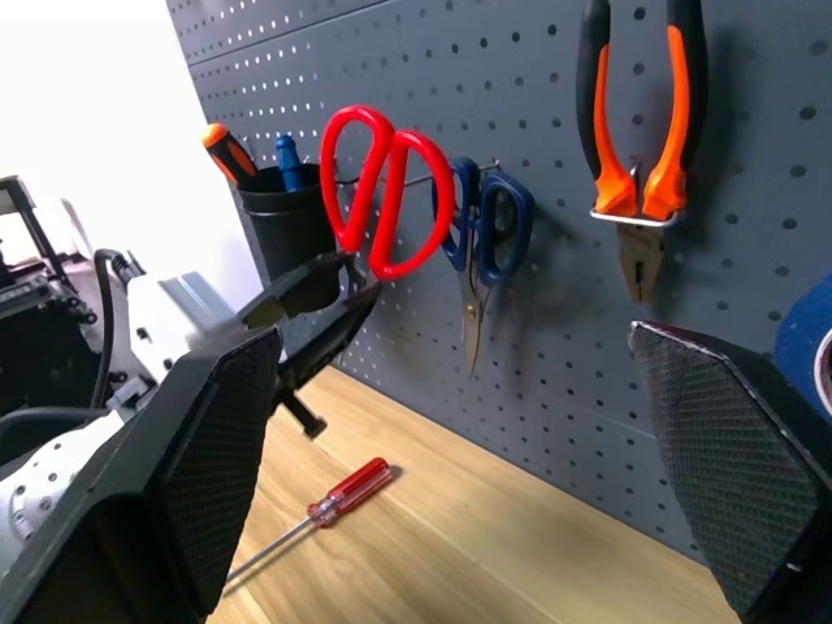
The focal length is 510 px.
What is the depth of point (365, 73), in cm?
40.3
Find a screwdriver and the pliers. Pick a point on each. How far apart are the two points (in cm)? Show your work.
Screwdriver: at (229, 155), depth ≈ 39.8 cm
Pliers: at (640, 230), depth ≈ 27.7 cm
Gap across the image ≈ 27.8 cm
Depth gap = 39.8 - 27.7 = 12.1 cm
Distance = sqrt(gap across the image^2 + depth gap^2) = sqrt(27.8^2 + 12.1^2) = 30.3 cm
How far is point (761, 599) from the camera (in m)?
0.07
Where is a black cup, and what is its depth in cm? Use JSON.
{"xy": [290, 221], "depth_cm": 42.2}
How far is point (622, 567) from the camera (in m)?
0.37
